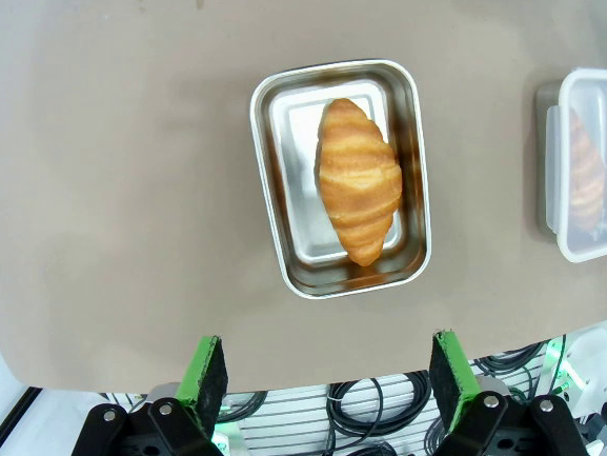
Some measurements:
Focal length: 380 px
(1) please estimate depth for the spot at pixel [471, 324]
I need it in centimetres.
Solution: About 40.0 centimetres.
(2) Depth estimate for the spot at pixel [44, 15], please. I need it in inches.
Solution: 10.9 inches from the camera.
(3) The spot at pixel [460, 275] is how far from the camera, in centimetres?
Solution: About 37.9 centimetres from the camera.
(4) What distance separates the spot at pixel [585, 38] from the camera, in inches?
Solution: 11.8 inches.
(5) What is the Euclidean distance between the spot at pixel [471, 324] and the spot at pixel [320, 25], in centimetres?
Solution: Roughly 35.3 centimetres in a straight line.
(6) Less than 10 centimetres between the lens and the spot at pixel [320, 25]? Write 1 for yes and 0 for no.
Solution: 0
